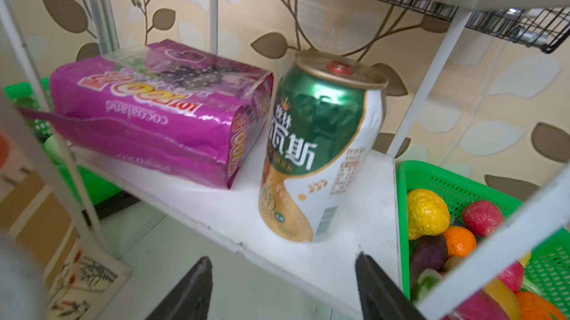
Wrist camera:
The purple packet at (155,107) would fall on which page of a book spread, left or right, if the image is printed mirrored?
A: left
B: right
B: right
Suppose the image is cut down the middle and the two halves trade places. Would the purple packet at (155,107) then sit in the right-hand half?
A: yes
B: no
A: yes
